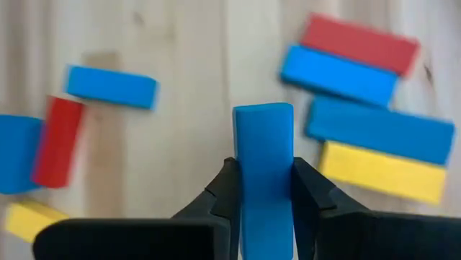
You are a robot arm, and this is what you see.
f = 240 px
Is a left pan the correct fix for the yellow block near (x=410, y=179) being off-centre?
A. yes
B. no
B
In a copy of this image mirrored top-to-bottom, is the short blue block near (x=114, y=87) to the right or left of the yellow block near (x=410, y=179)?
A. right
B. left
B
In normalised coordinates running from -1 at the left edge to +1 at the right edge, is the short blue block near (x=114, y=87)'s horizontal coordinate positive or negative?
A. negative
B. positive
A
